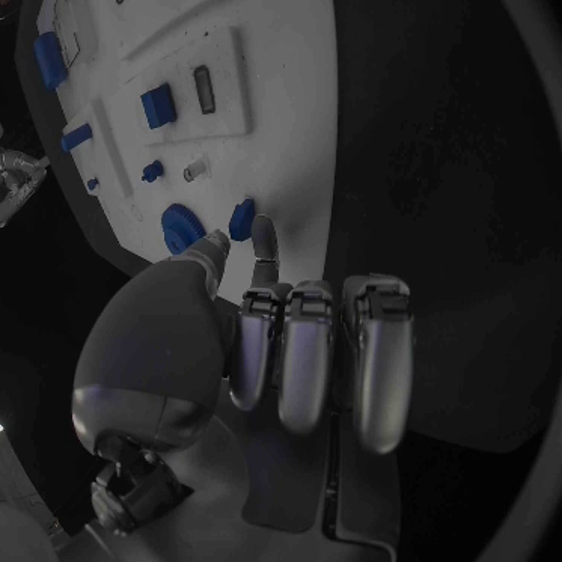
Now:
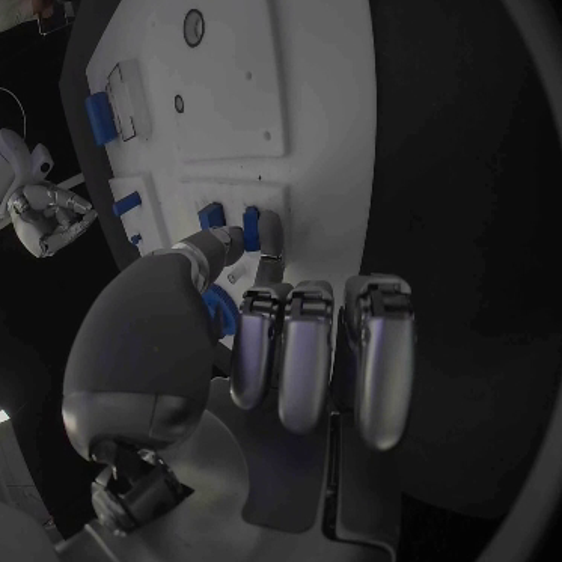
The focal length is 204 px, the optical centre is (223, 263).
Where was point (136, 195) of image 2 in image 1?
[86, 127]
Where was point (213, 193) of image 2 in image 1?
[158, 76]
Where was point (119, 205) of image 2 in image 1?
[68, 139]
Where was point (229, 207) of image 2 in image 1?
[176, 81]
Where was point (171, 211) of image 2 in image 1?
[122, 131]
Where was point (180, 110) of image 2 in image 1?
[120, 1]
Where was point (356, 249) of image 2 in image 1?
[329, 80]
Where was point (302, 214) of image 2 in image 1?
[258, 59]
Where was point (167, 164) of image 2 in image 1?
[114, 75]
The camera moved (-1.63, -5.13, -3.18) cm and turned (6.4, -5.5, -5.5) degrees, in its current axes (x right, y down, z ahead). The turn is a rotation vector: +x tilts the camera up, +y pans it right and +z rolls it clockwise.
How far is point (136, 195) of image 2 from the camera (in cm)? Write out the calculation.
Same point in image 1: (86, 127)
Lens distortion: too large to triangulate
Depth by eye ≈ 25.5 cm
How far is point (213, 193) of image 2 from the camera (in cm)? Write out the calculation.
Same point in image 1: (158, 76)
Lens distortion: too large to triangulate
Depth by eye ≈ 16.6 cm
